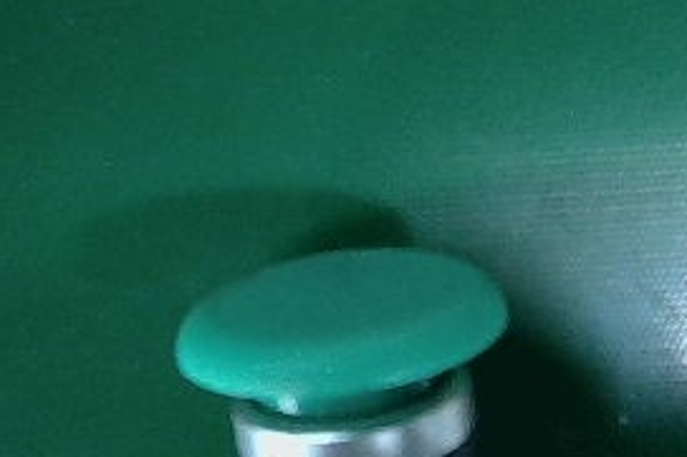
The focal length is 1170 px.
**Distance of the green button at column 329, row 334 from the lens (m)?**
0.140m

